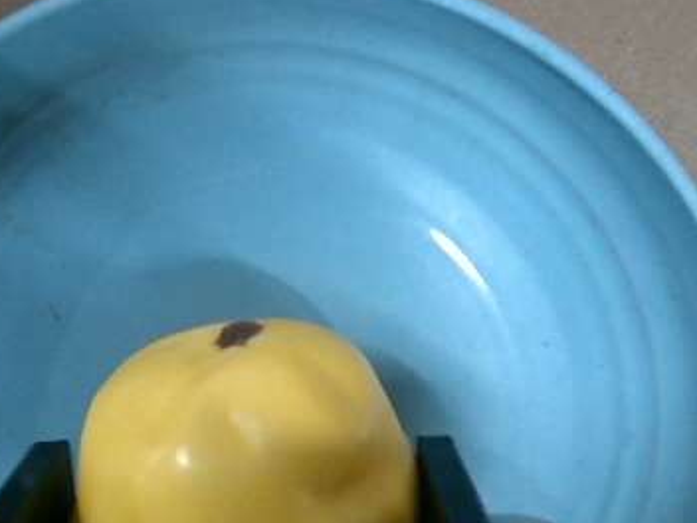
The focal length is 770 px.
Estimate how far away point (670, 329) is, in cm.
14.7
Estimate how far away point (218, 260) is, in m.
0.166
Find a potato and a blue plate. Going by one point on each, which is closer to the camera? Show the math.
Potato: pixel (242, 454), depth ≈ 12.5 cm
Blue plate: pixel (288, 157), depth ≈ 15.9 cm
Comparison: 12.5 < 15.9
Closer: potato
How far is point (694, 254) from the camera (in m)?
0.140
